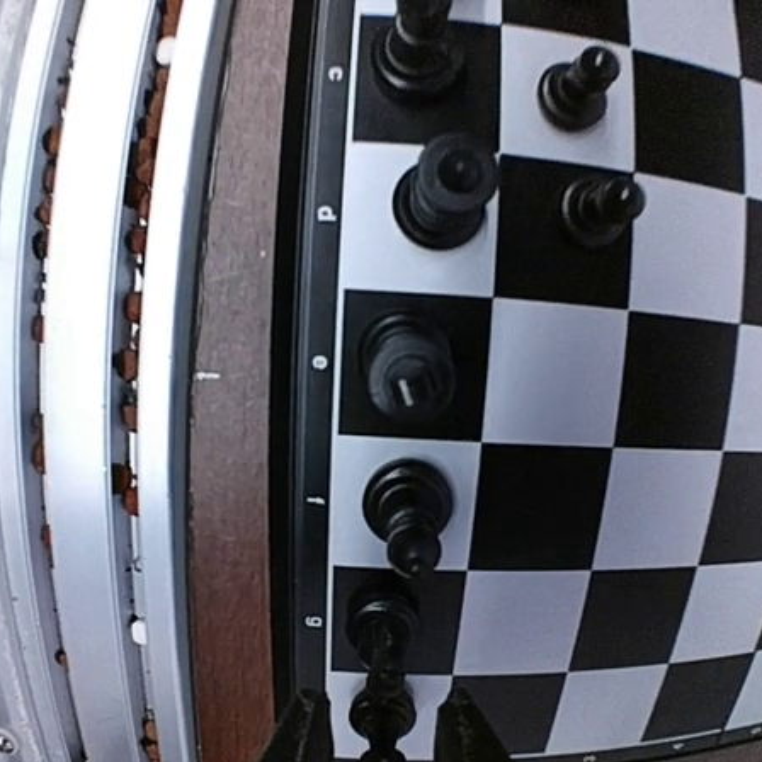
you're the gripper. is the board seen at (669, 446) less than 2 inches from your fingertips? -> No
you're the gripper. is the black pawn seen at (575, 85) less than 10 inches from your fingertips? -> Yes
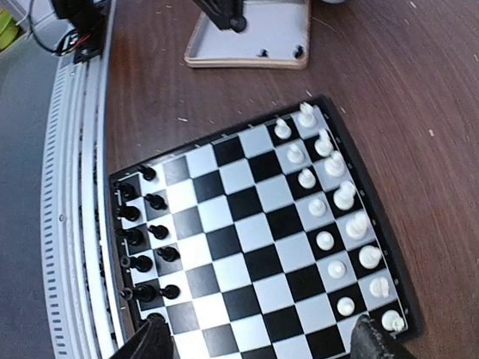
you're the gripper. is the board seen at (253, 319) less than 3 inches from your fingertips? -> No
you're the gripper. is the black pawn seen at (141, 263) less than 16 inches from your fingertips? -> Yes
